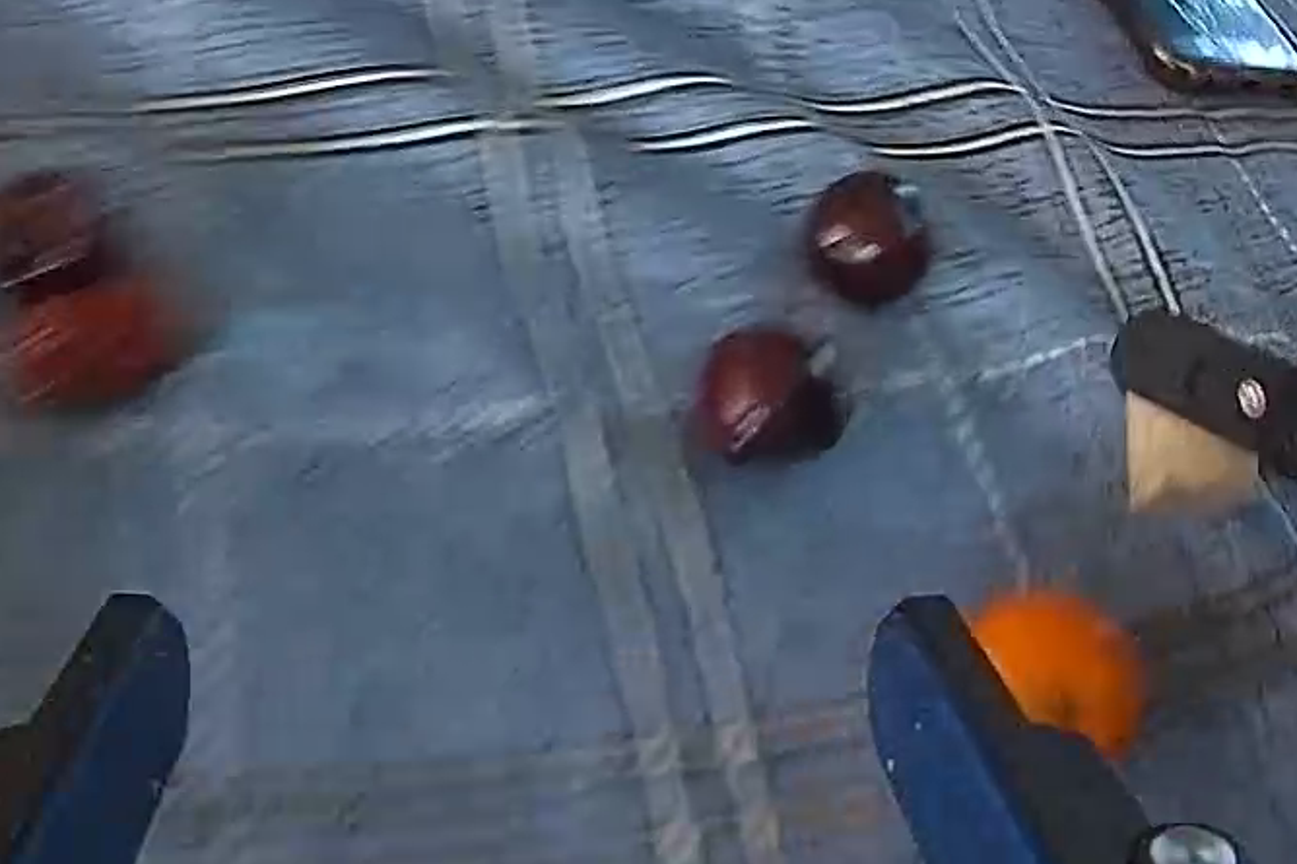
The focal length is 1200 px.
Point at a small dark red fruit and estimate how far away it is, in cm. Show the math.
Position in the image: (864, 230)
Opposite edges: (839, 183), (896, 297)
Apparent size = √((896 − 839)² + (297 − 183)²) = 127 px
Physical size ≈ 2.8 cm
Distance from the camera = focal length × physical size / apparent size = 1200 × 2.8 / 127 = 26.5 cm
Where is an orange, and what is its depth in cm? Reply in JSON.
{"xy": [1059, 651], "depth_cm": 17.8}
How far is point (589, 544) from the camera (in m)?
0.207
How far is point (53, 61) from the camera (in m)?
0.249
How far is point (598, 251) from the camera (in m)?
0.248
